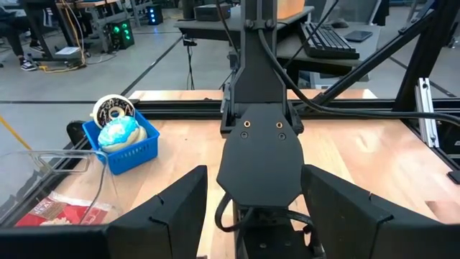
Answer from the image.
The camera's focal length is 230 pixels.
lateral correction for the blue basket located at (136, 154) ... left
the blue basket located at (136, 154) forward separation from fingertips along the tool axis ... 30cm
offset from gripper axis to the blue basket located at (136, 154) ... left: 19cm, down: 13cm
